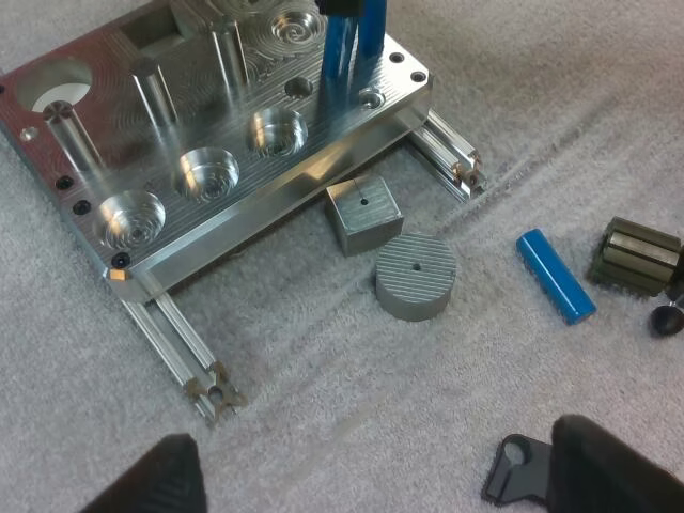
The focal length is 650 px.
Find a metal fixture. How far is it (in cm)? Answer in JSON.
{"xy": [214, 139], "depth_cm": 40.9}
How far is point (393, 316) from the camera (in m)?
0.413
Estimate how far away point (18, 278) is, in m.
0.427
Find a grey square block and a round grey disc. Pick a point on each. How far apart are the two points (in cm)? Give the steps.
Grey square block: pixel (364, 214), depth ≈ 41.6 cm
Round grey disc: pixel (417, 276), depth ≈ 39.6 cm
Offset across the image ≈ 5.1 cm
Depth offset = 41.6 - 39.6 = 2.0 cm
Distance = √(offset across the image² + depth offset²) = √(5.1² + 2.0²) = 5.5 cm
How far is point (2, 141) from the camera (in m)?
0.478
